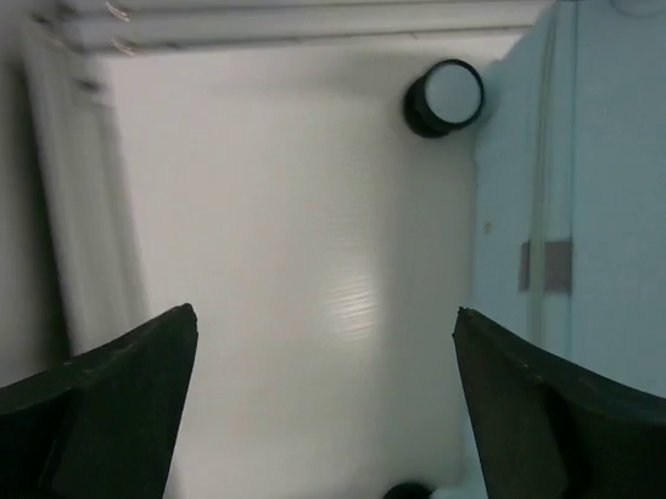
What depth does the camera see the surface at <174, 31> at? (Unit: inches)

around 15.4 inches

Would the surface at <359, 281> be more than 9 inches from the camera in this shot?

yes

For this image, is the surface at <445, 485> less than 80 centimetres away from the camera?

yes

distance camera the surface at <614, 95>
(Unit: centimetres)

around 24.7 centimetres

